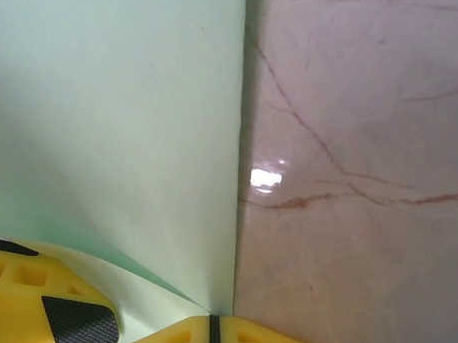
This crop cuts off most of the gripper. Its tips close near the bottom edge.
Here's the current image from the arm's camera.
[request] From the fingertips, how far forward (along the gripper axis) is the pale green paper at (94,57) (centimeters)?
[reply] About 1.3 cm, forward only.
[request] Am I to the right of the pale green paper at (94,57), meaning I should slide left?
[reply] yes
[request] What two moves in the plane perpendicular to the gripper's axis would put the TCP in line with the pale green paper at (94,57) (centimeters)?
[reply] You'd move 2.4 cm to the left and 6.1 cm up.
